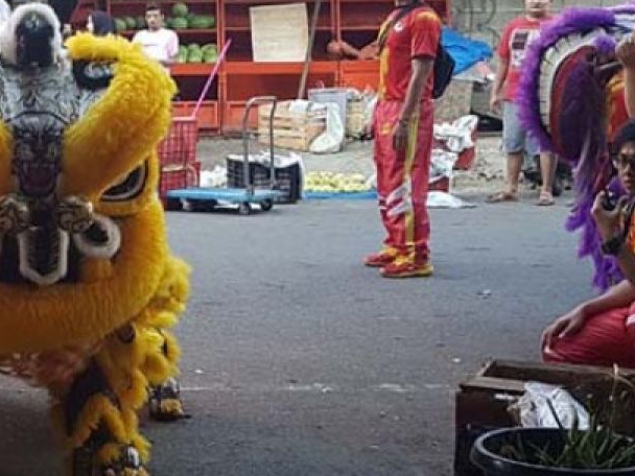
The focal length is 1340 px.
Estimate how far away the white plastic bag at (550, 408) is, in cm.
382.2
